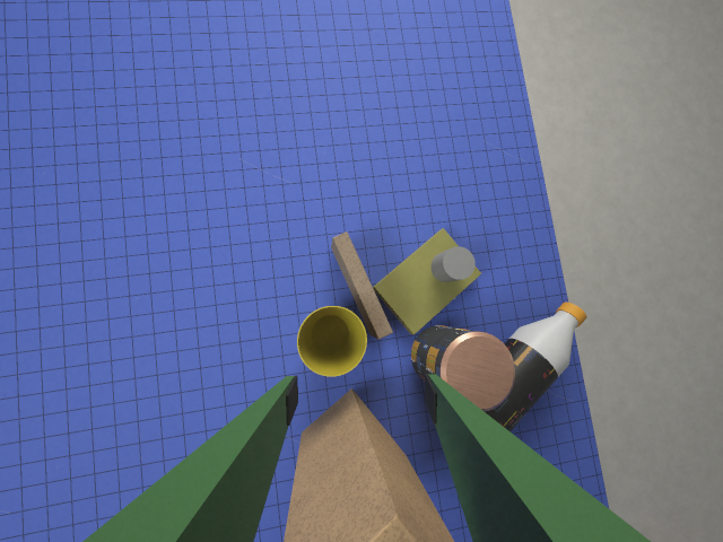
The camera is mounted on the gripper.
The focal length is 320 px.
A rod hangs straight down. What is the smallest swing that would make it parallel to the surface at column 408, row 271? 90°
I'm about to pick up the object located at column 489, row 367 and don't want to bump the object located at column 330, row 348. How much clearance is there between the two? 69 millimetres
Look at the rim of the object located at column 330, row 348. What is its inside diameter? 65 millimetres
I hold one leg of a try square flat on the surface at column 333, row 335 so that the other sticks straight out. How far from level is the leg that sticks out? 90°
